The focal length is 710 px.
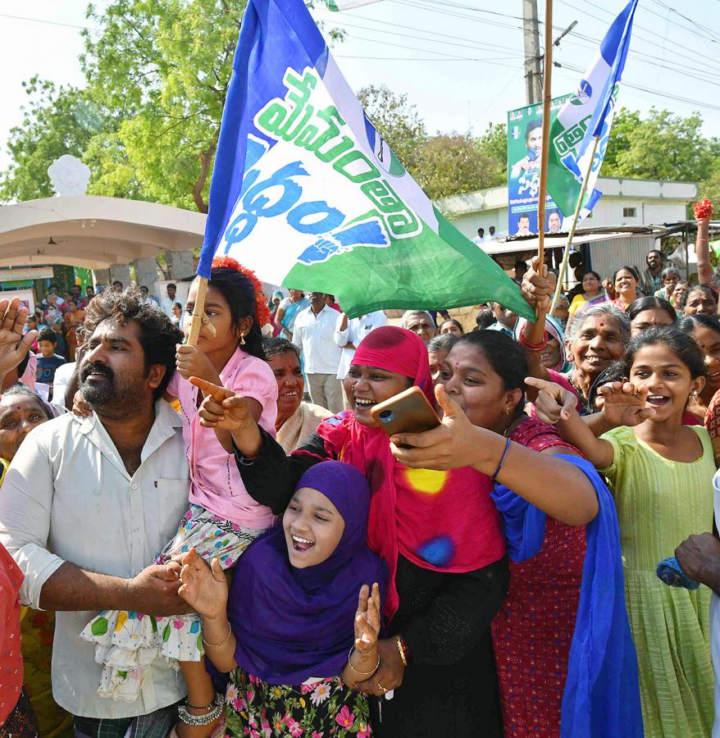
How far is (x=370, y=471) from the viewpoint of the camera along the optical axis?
2.36m

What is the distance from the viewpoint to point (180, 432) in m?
2.46

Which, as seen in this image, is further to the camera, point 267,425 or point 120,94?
point 120,94

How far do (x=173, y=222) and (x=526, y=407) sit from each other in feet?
45.9

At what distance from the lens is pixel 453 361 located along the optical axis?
244 centimetres

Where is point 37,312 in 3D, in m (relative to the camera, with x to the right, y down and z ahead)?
(-7.58, -1.34, 16.78)

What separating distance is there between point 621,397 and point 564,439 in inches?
15.5

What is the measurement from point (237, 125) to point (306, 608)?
155cm

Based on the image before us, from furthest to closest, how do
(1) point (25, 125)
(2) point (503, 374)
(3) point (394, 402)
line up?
(1) point (25, 125), (2) point (503, 374), (3) point (394, 402)

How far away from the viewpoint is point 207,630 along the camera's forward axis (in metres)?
2.20

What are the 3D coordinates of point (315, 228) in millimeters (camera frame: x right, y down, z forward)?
(-158, -497, 2521)

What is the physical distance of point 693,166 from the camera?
49750mm

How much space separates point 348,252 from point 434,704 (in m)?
1.52

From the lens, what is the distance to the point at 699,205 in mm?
5812

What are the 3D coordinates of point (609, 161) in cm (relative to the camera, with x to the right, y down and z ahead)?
(1833, -1526, 5241)

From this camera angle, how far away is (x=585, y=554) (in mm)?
2184

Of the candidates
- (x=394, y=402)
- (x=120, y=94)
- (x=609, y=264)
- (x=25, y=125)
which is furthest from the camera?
(x=25, y=125)

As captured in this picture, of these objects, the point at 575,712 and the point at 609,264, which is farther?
the point at 609,264

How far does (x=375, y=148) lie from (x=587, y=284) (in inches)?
278

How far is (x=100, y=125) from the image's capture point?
46.2 metres

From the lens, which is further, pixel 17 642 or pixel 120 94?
pixel 120 94

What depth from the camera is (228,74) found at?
21.4 metres

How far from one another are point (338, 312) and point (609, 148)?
4885 cm
